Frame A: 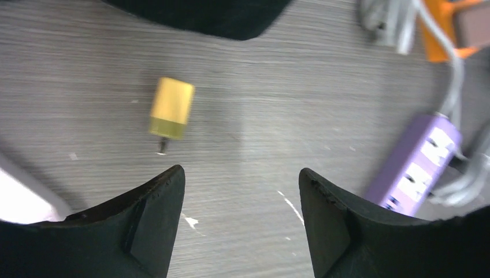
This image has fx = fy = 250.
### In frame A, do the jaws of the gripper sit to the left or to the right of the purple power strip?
left

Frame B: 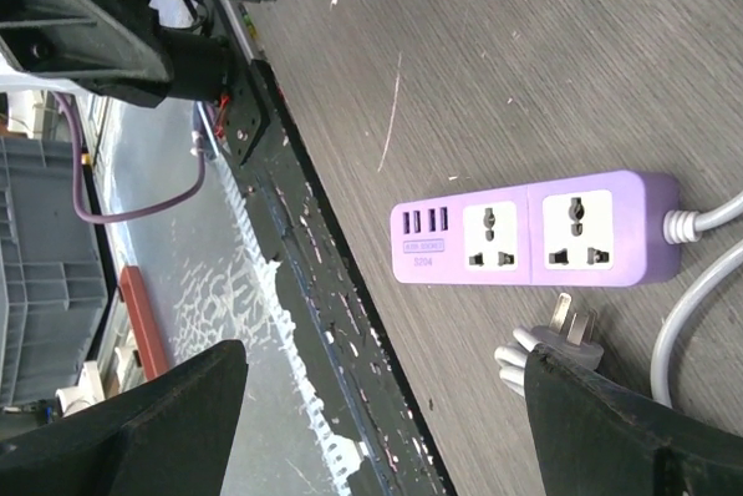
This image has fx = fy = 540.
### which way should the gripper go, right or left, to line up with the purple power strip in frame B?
right

